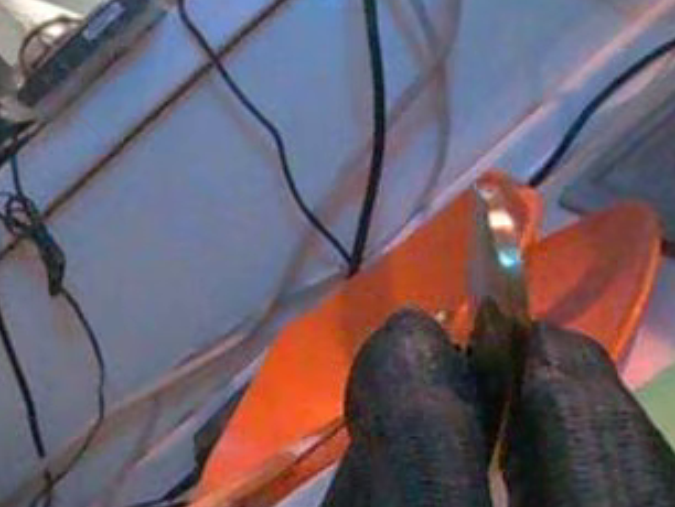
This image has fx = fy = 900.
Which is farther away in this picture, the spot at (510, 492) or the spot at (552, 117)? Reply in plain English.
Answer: Between the spot at (510, 492) and the spot at (552, 117), the more distant from the lens is the spot at (552, 117).
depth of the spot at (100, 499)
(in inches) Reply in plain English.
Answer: The estimated depth of the spot at (100, 499) from the camera is 23.2 inches.
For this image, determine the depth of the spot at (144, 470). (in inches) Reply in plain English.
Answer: The photo places the spot at (144, 470) at a depth of 23.0 inches.
